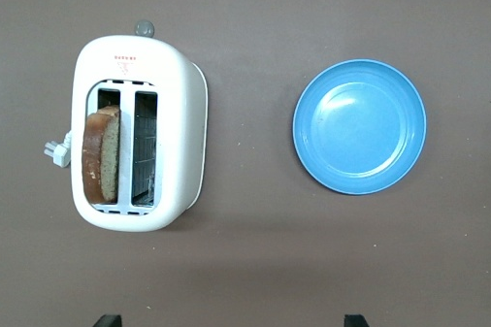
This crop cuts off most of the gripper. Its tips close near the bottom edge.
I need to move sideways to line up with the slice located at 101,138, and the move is 14.7 cm to the left.
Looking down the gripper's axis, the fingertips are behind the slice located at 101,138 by 22.0 cm.
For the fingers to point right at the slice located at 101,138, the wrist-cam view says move up.
